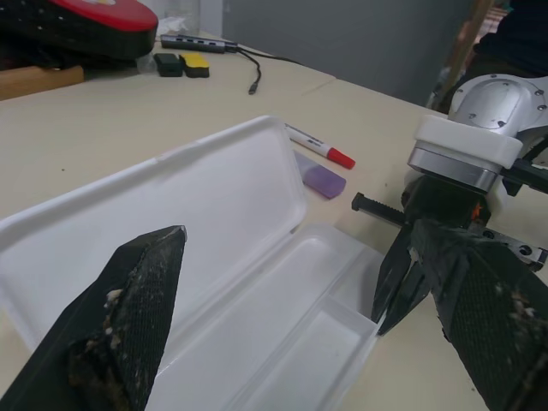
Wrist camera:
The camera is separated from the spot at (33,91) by 451 millimetres.
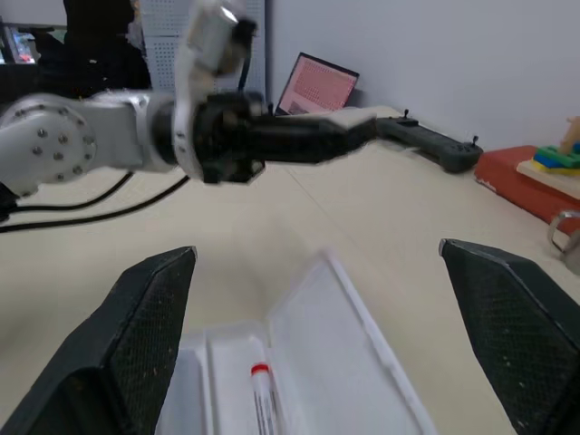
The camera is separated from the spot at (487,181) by 604 millimetres.
